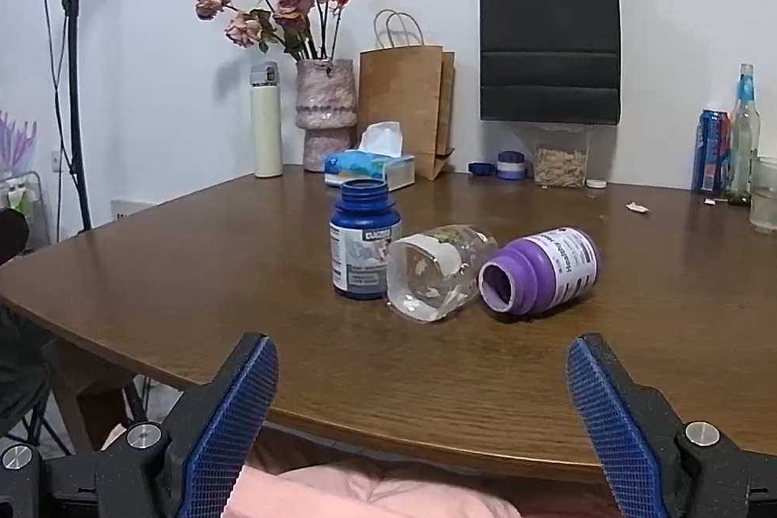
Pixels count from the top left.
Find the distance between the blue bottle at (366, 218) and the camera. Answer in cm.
41.3cm or so.

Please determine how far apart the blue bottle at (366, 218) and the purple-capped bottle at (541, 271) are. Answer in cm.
approx 15.3cm

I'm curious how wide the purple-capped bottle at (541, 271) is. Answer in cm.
I'd put it at 6.1cm.

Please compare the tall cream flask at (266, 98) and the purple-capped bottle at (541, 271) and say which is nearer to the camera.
That would be the purple-capped bottle.

